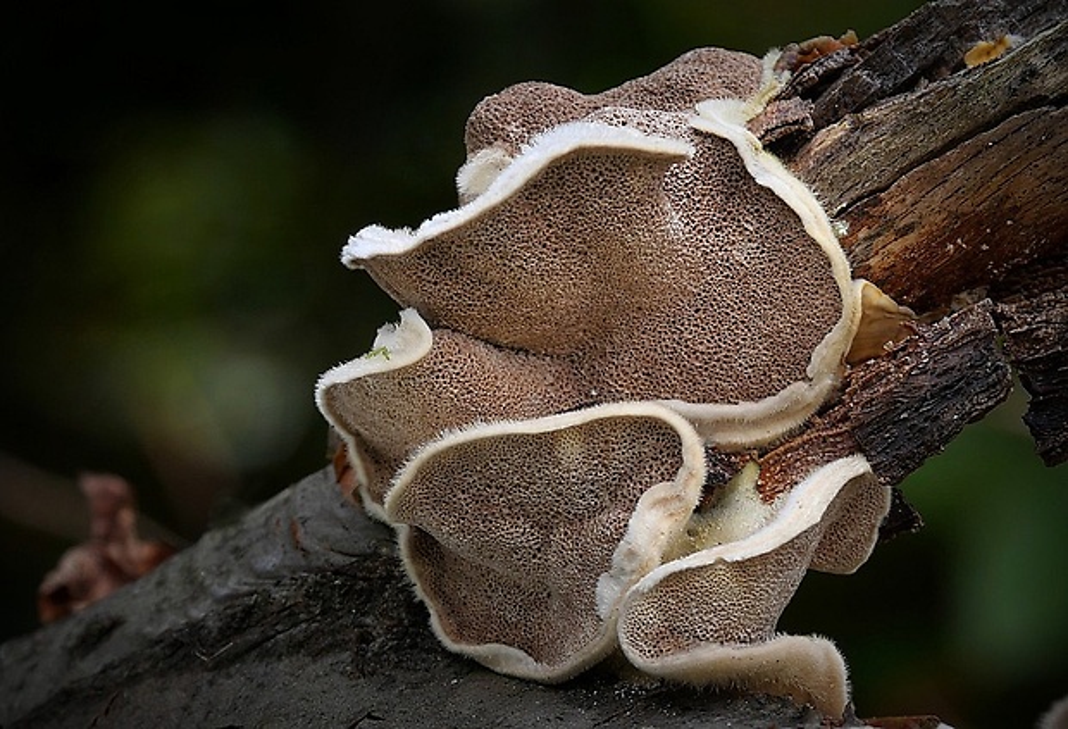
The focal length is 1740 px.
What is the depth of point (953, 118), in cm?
14.3
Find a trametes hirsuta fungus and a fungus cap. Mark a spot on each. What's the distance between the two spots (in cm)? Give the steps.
Trametes hirsuta fungus: at (617, 385), depth ≈ 14.4 cm
Fungus cap: at (643, 266), depth ≈ 14.0 cm
Difference across the image ≈ 1.0 cm
Depth difference = 14.4 - 14.0 = 0.4 cm
Straight-line distance = sqrt(difference across the image^2 + depth difference^2) = sqrt(1.0^2 + 0.4^2) = 1.1 cm
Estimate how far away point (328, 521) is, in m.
0.170
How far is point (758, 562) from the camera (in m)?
0.134
